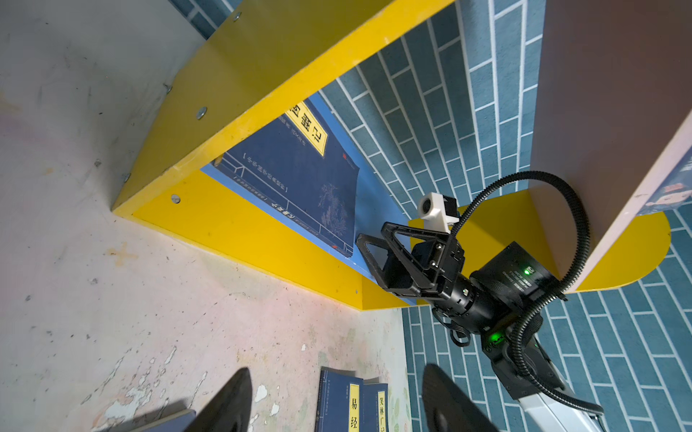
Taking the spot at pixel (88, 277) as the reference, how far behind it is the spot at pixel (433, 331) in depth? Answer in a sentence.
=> The offset in depth of the spot at pixel (433, 331) relative to the spot at pixel (88, 277) is 25.4 inches.
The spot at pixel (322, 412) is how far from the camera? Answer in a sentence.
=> The distance between the lens and the spot at pixel (322, 412) is 16.2 inches.
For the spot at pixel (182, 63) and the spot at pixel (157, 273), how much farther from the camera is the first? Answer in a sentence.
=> Behind the spot at pixel (157, 273), at a greater camera distance, sits the spot at pixel (182, 63), by 3.0 inches.
